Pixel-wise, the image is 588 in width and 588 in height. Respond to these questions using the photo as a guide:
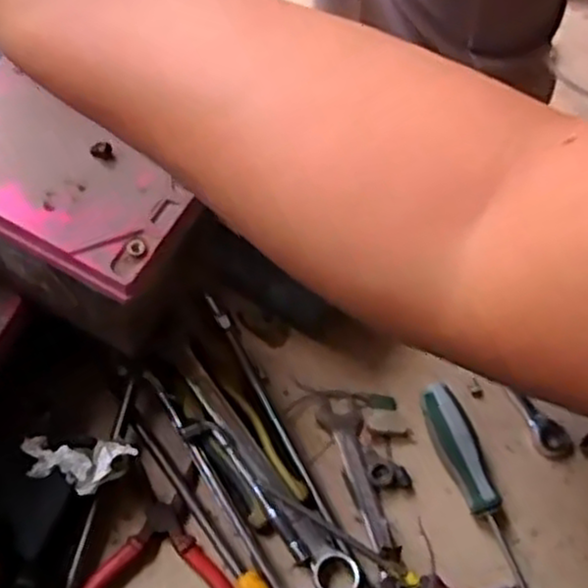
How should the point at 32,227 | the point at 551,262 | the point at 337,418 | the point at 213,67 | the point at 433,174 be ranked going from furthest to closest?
the point at 337,418 → the point at 32,227 → the point at 213,67 → the point at 433,174 → the point at 551,262

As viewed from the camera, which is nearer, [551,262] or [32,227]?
[551,262]

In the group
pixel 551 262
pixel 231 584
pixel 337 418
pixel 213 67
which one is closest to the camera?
pixel 551 262

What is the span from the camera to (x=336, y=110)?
23.0cm

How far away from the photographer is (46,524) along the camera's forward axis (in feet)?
1.526

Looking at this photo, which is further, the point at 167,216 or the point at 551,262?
the point at 167,216

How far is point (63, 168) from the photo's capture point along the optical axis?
40.7 cm

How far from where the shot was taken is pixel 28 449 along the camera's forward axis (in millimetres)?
480

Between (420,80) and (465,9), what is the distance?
0.797 feet

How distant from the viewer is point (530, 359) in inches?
7.91

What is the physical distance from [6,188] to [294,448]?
10.72 inches

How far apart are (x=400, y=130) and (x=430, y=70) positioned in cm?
3.2

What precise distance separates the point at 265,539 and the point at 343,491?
0.208 feet

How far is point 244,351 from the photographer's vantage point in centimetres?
57.6

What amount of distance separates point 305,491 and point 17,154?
0.947 ft

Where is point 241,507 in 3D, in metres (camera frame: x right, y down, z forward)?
(-0.036, 0.146, 0.518)

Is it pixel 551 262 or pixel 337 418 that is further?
pixel 337 418

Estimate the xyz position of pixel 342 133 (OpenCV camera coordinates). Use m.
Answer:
(0.014, -0.047, 0.226)

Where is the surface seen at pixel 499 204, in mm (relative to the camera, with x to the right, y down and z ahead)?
(53, -23, 205)

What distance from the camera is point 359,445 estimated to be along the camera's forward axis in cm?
55.4

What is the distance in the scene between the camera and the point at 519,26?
1.511 feet

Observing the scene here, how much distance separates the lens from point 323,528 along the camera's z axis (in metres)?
0.511

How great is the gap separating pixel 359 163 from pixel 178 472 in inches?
14.19
